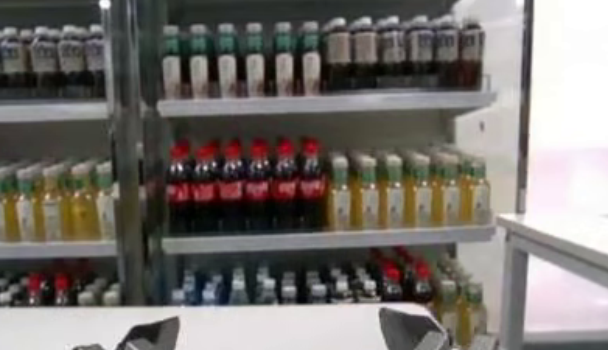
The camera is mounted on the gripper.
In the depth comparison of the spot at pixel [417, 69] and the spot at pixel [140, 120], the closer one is the spot at pixel [140, 120].
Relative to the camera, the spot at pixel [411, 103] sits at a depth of 1.36m.
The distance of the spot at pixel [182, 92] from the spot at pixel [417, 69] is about 0.63m.
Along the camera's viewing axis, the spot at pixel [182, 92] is 1.36m out.
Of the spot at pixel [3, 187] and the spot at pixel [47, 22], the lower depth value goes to the spot at pixel [3, 187].
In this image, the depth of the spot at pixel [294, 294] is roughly 1.35m.
